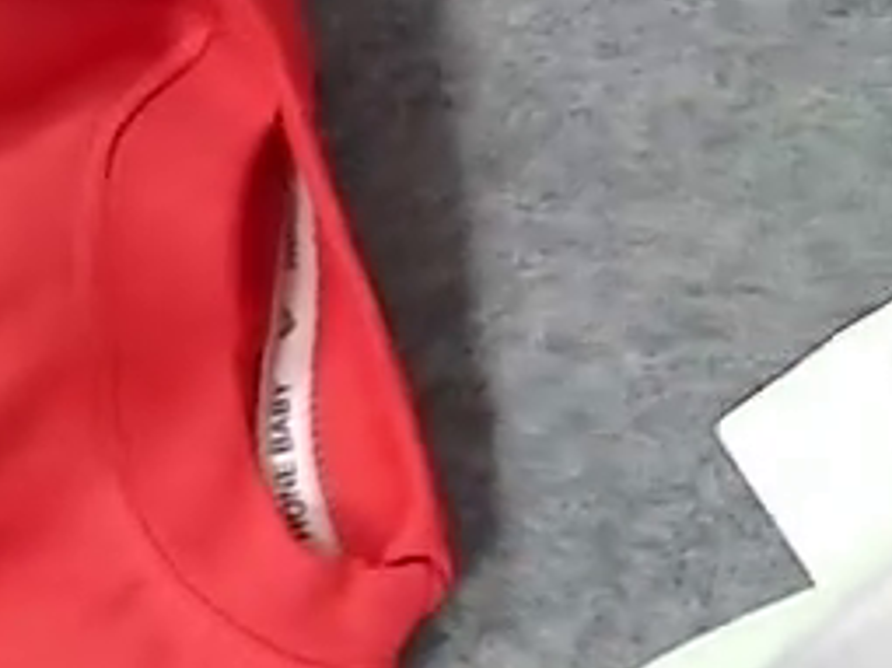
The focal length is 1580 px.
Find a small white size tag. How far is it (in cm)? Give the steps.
Position in the image: (288, 365)
Edge pixels: (280, 240), (301, 540)
Size in the image = sqrt((301 - 280)^2 + (540 - 240)^2) = 301 px
Actual size: about 5.0 cm
Depth = focal length * actual size / size in the image = 1580 * 5.0 / 301 = 26.2 cm
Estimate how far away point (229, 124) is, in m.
0.248
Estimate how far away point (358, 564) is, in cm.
25.9
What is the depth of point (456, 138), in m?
0.276
